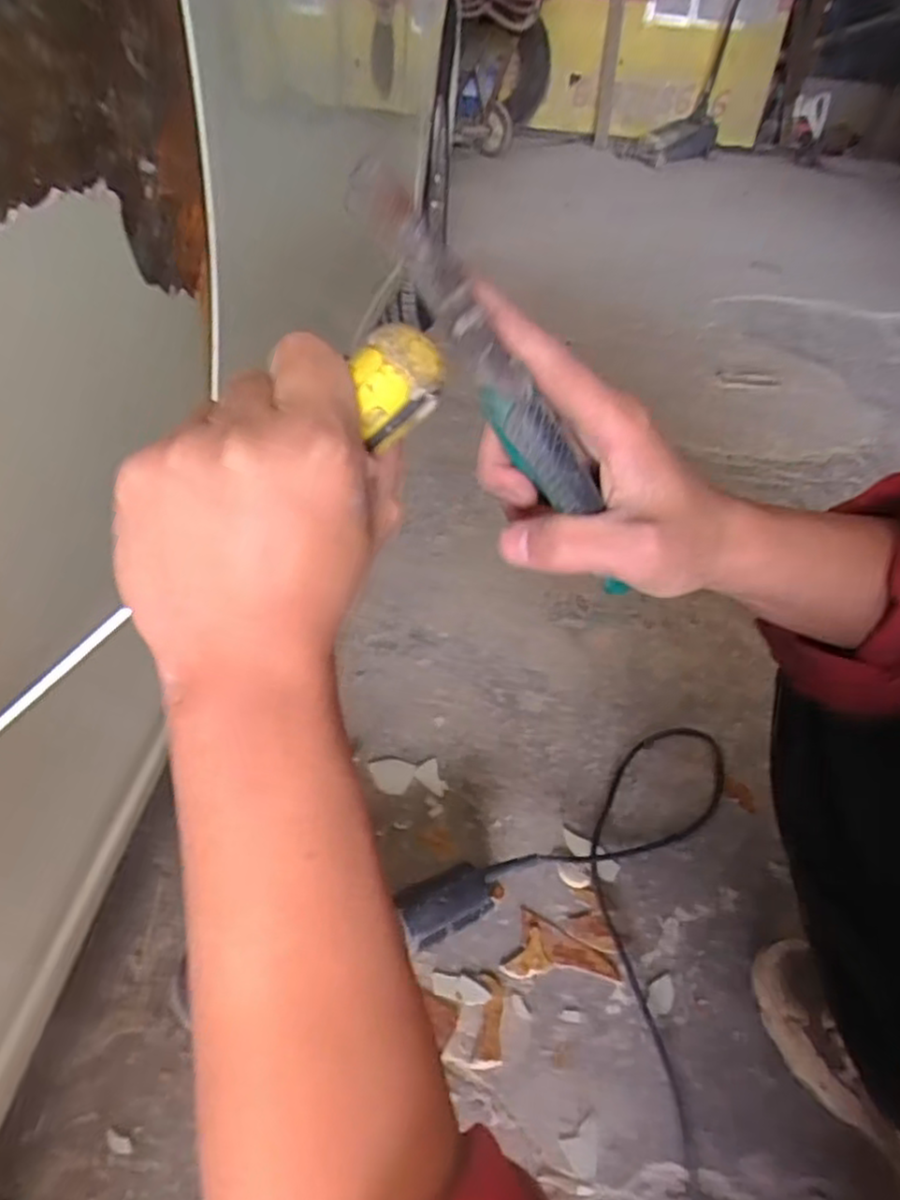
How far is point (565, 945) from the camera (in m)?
0.69
